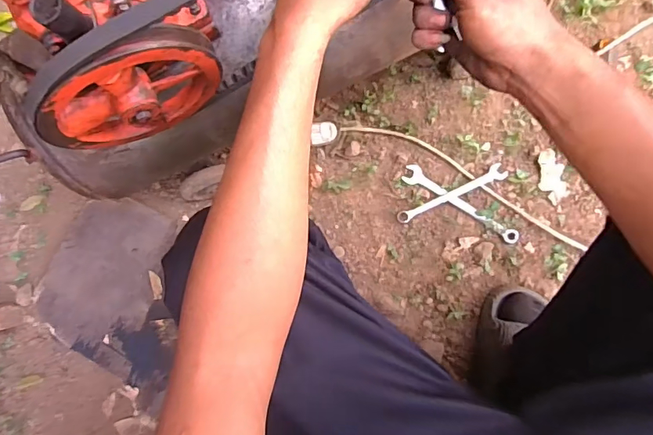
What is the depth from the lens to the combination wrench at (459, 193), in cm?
68.7
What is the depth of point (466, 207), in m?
0.68
